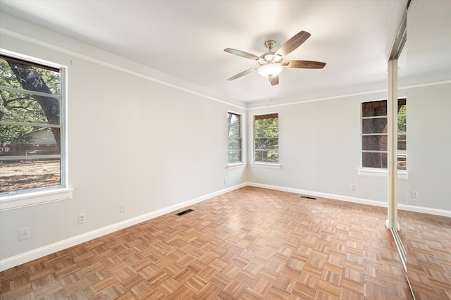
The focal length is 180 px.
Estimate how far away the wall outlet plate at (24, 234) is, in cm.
203.1
